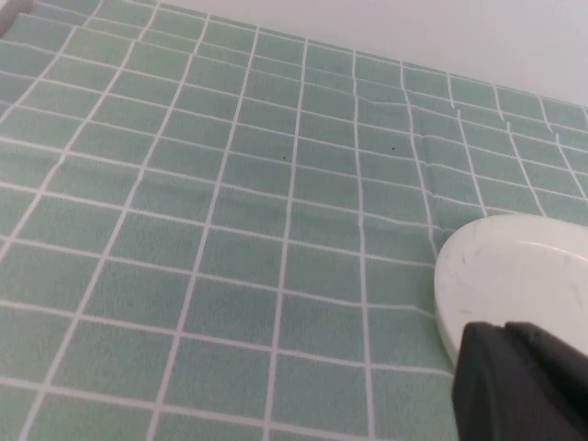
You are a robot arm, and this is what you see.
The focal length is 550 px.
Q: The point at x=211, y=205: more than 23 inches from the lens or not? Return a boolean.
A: False
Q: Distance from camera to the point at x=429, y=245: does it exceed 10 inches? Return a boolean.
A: True
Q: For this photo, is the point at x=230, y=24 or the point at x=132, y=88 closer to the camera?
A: The point at x=132, y=88.
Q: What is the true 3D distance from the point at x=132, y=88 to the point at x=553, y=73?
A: 17.2 inches.
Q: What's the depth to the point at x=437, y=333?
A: 13.1 inches.
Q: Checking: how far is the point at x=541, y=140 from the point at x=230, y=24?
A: 13.4 inches.
